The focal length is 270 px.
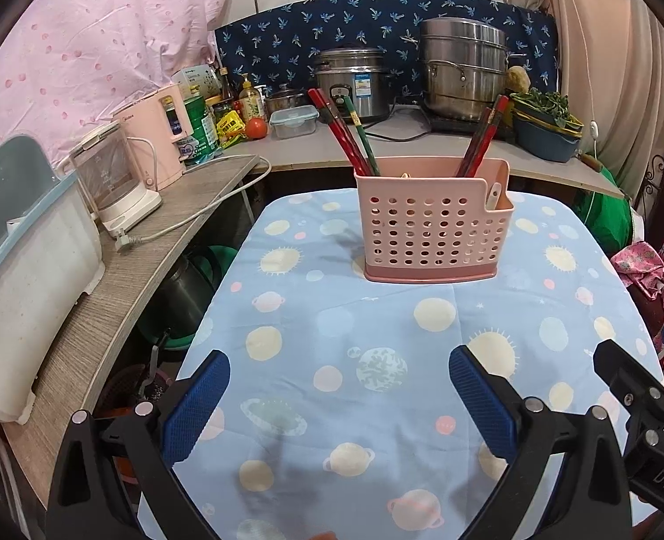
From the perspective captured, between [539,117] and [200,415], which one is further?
[539,117]

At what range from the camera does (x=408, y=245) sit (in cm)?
30.4

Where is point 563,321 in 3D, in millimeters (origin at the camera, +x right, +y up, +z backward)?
(291, -65, -244)

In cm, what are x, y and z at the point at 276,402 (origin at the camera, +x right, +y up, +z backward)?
(-5.7, -13.4, -24.8)

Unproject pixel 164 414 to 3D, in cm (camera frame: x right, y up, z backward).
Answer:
(-5.1, -4.4, -6.3)

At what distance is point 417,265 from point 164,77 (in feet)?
3.431

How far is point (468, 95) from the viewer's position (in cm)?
56.2

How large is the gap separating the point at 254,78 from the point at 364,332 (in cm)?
118.8

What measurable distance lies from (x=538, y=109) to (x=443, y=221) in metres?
0.584

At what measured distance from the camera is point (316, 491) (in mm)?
179

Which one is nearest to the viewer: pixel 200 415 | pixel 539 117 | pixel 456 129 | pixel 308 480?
pixel 200 415

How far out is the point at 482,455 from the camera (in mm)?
174

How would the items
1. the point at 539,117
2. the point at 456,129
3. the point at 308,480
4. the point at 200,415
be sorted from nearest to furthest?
the point at 200,415 → the point at 308,480 → the point at 539,117 → the point at 456,129

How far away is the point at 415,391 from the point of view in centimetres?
23.7

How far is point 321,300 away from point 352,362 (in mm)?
95

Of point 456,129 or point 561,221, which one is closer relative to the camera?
point 561,221

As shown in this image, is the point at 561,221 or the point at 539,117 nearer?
the point at 561,221

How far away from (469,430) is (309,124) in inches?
31.97

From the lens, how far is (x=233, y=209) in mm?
667

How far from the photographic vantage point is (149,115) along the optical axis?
1.463ft

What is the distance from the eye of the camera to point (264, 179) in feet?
2.327

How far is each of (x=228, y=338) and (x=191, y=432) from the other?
0.258m

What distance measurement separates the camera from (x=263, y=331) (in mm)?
315
